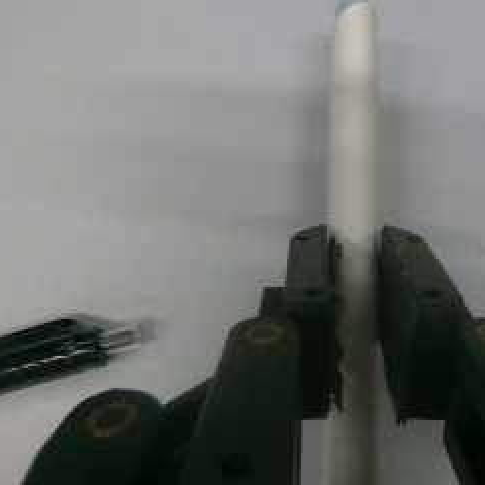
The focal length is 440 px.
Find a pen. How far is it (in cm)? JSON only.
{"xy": [59, 348], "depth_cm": 11.7}
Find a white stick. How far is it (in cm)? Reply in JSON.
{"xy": [354, 227], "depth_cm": 9.8}
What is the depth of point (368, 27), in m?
0.119
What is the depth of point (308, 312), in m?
0.076
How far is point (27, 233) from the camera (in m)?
0.134
